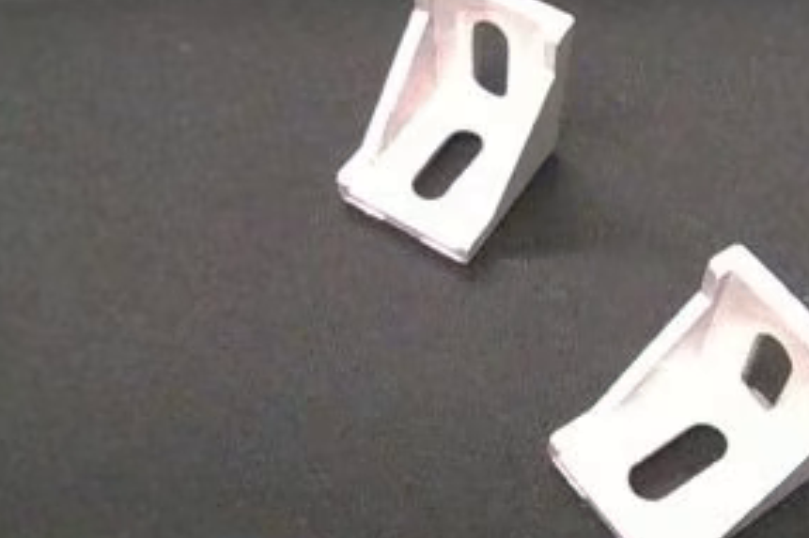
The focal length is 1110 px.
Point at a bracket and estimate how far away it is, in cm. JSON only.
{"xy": [463, 130], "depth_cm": 25.5}
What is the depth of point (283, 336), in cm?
24.0
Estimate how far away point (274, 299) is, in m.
0.245
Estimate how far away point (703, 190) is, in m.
0.252
